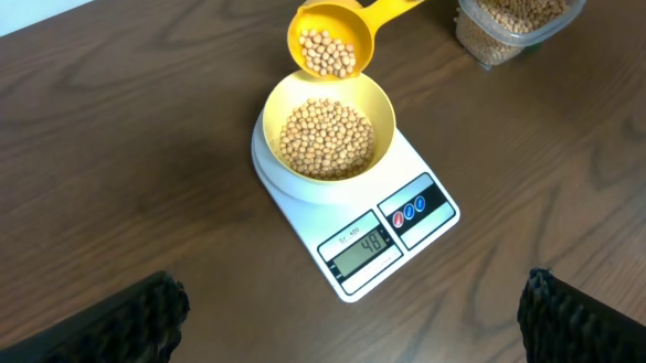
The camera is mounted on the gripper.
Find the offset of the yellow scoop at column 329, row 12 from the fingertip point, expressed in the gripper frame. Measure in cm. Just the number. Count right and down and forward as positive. (-1.9, -6.0, +21.0)
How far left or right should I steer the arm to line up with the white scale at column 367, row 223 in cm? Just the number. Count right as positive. +1.1
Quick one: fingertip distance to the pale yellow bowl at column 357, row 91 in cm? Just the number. 27.8
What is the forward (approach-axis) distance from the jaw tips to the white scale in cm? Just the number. 22.4
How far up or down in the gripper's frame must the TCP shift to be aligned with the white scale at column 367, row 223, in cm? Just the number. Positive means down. +13.1
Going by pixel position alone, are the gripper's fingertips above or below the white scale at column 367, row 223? below
